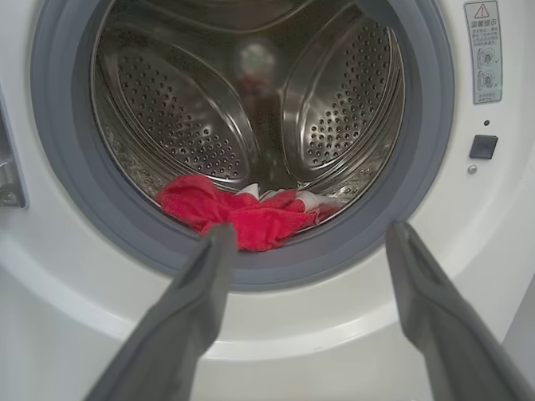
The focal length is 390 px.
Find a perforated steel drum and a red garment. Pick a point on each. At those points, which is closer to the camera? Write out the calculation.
Perforated steel drum: at (250, 75), depth ≈ 64.2 cm
Red garment: at (265, 220), depth ≈ 41.8 cm
Depths: 41.8 < 64.2
Closer: red garment
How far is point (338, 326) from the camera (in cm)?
42.3
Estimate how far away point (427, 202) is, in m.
0.370
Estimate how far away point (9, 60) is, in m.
0.269
